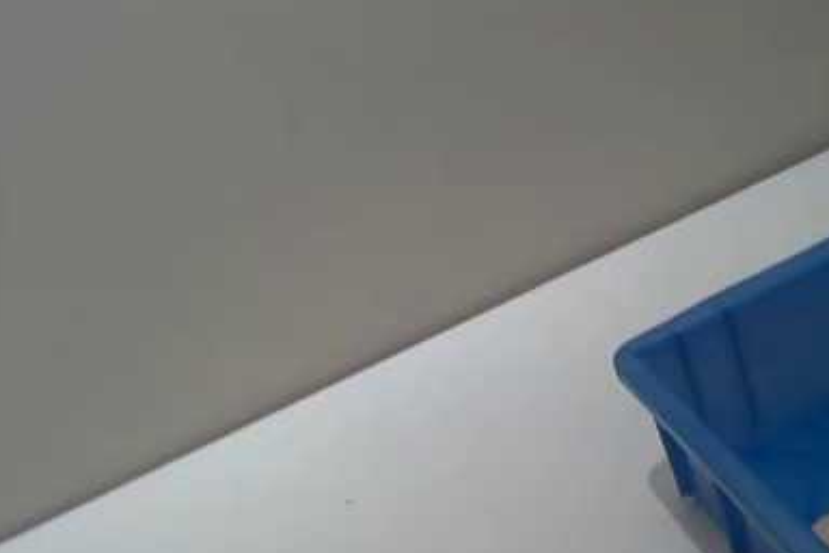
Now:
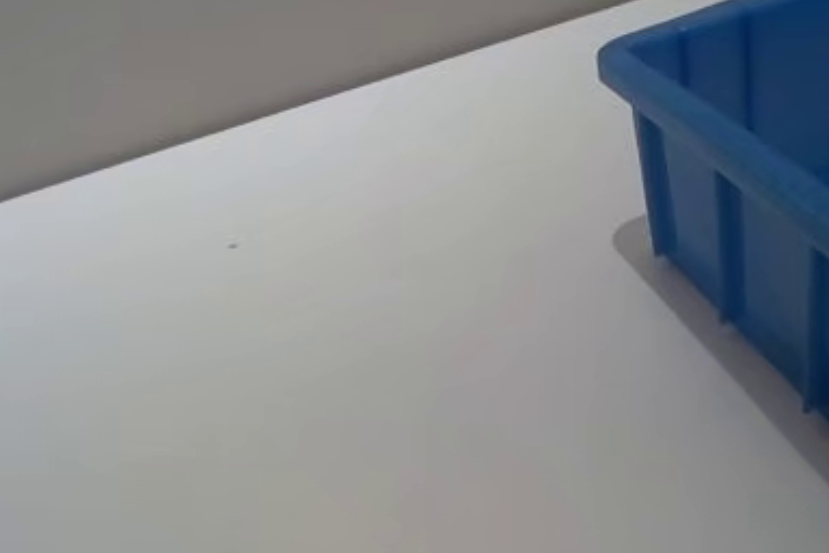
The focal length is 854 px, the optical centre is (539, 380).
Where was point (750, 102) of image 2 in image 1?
[742, 370]
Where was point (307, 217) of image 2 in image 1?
[406, 469]
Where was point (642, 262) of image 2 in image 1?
[671, 501]
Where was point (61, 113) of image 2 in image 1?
[207, 388]
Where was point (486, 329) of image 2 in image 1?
out of view
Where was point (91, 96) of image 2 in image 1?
[229, 371]
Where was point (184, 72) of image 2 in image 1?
[299, 342]
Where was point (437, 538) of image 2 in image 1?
out of view
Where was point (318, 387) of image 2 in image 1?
out of view
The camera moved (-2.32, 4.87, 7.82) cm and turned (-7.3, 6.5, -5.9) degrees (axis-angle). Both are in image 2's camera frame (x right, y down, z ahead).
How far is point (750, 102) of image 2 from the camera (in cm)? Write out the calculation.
Match in image 1: (742, 370)
Lens distortion: small
With the camera's turn undone = (742, 370) rotated by (7.3, -6.5, 5.9) degrees = (649, 278)
Disparity in y = 278 - 102 = 176 px
Pixels from centre = 278 - 380 = -102 px
Depth = (focal length * move down - pixels from centre * move ahead) / disparity = (854 * 4.87 - (-102) * 7.82) / 176 = (4158.98 - (-797.64)) / 176 = 4956.62 / 176 = 28.2 cm
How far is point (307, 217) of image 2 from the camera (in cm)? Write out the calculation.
Match in image 1: (406, 469)
Lens distortion: small
With the camera's turn undone = (406, 469) rotated by (7.3, -6.5, 5.9) degrees = (302, 341)
Disparity in y = 341 - 217 = 124 px
Pixels from centre = 341 - 380 = -39 px
Depth = (focal length * move down - pixels from centre * move ahead) / disparity = (854 * 4.87 - (-39) * 7.82) / 124 = (4158.98 - (-304.98)) / 124 = 4463.96 / 124 = 36.0 cm
